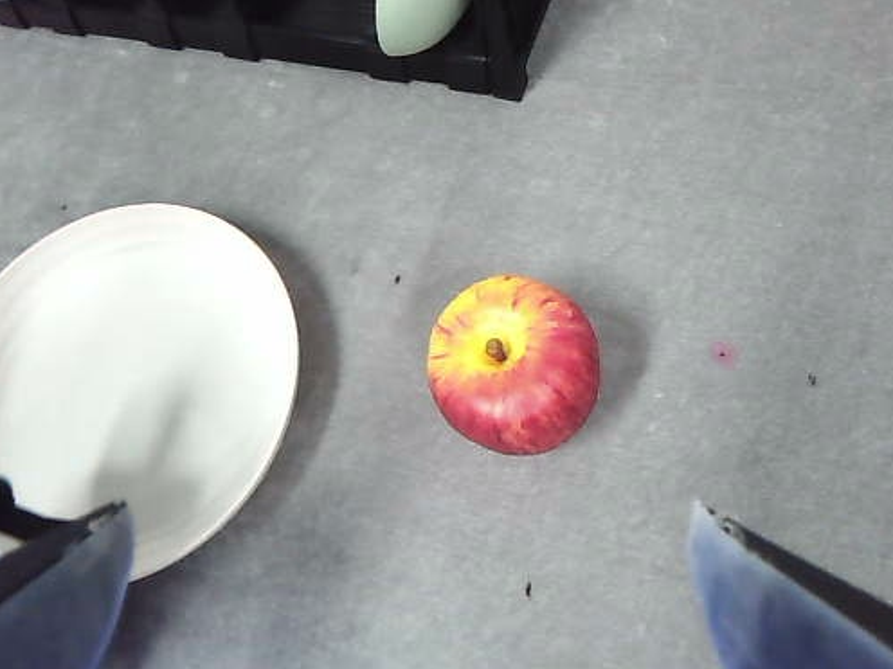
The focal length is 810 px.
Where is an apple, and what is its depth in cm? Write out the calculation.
Position in the image: (514, 365)
Edges: (514, 276), (514, 454)
Apparent span = 454 − 276 = 178 px
Actual span ≈ 7.1 cm
Depth = focal length × actual span / apparent span = 810 × 7.1 / 178 = 32.3 cm
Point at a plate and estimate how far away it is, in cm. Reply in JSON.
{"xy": [128, 371], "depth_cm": 42.8}
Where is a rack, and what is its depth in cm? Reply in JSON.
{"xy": [272, 11], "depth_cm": 47.3}
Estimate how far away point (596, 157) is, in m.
0.41
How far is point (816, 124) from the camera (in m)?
0.39
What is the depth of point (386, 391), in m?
0.39
